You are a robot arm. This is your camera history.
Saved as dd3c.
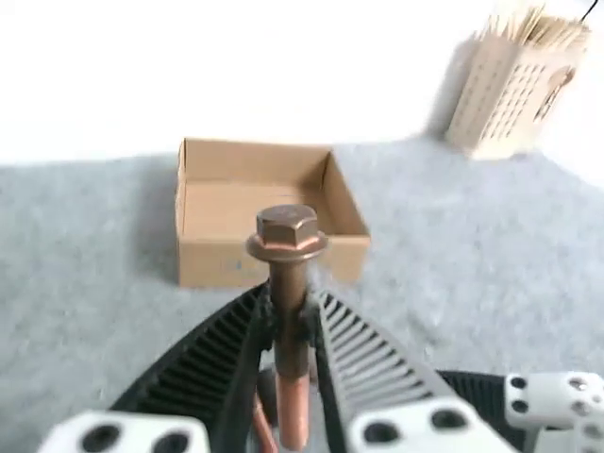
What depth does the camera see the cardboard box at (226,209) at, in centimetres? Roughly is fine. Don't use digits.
Forty-two centimetres.
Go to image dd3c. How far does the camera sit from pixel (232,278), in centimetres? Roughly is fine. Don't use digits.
Thirty-four centimetres.
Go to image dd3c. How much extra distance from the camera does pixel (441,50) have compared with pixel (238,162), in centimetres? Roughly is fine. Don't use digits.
Twelve centimetres.
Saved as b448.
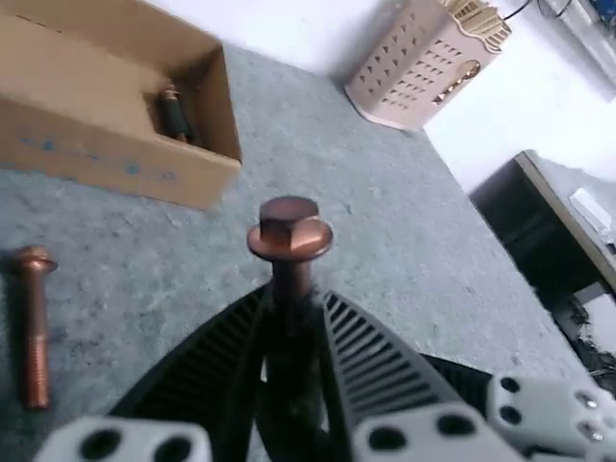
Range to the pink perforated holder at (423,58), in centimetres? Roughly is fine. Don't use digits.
Fifty-three centimetres.
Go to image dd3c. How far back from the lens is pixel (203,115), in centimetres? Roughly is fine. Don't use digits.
Forty-eight centimetres.
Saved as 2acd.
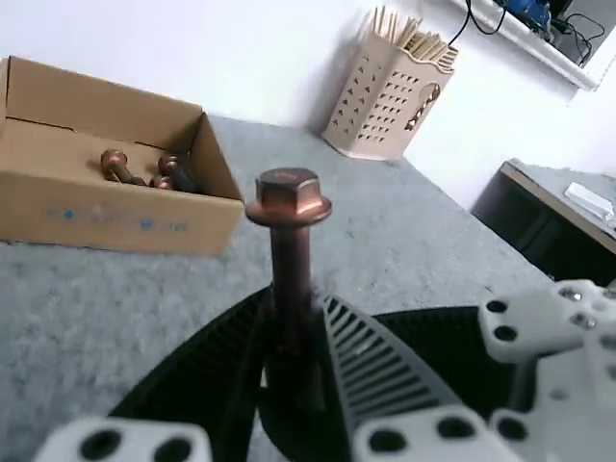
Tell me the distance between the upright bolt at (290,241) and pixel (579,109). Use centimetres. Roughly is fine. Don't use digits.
One hundred twenty-two centimetres.
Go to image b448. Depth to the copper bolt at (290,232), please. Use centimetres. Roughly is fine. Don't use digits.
Ten centimetres.
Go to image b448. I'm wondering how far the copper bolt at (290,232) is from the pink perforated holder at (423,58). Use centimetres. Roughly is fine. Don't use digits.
Fifty centimetres.
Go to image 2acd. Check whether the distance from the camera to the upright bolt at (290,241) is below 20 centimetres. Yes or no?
Yes.
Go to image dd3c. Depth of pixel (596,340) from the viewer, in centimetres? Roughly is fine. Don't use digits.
Thirty-eight centimetres.
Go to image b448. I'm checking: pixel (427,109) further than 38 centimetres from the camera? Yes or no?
Yes.
